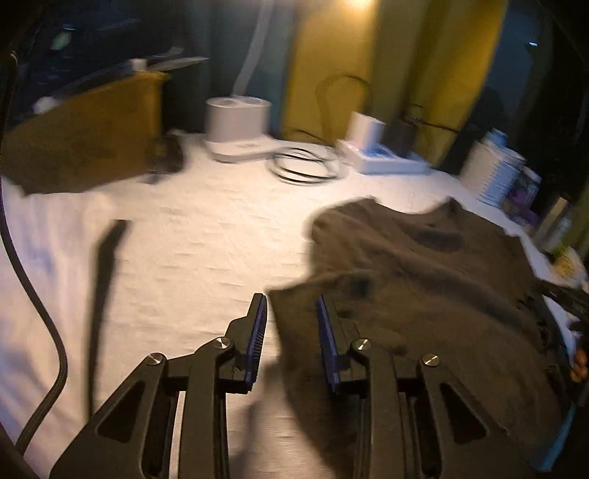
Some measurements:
[INFO] 3D dist pixel (235, 205) to pixel (223, 214): 0.019 m
[INFO] distance from camera to pixel (223, 214): 0.216 m
[INFO] depth at pixel (197, 241): 0.188 m
[INFO] distance camera to pixel (402, 296): 0.182 m
[INFO] est. distance pixel (131, 131) to pixel (402, 296): 0.338 m
